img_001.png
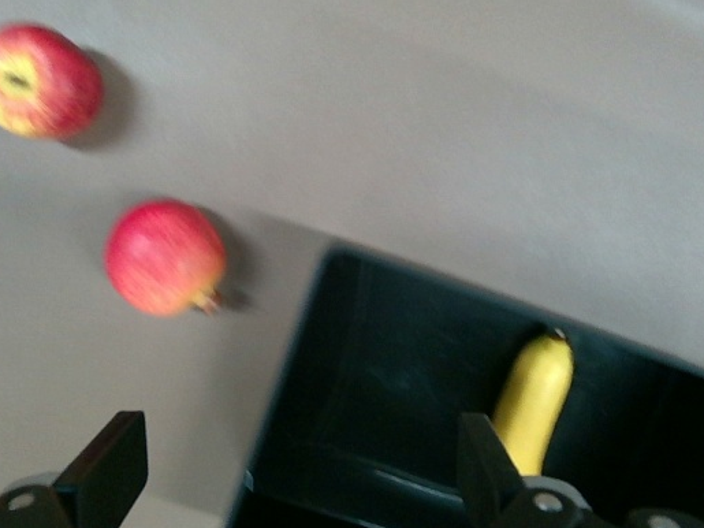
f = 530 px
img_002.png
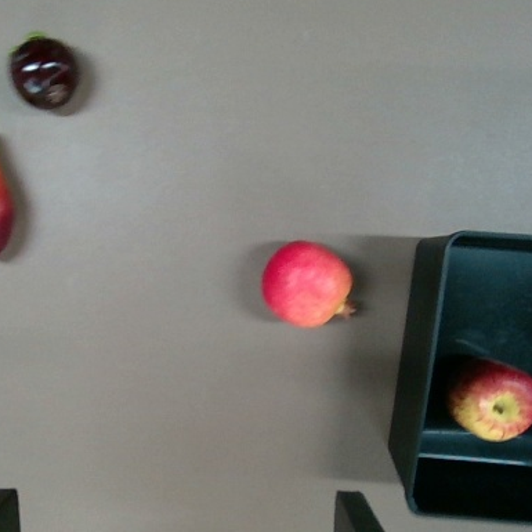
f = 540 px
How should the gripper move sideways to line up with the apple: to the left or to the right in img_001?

Left

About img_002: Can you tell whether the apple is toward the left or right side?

Right

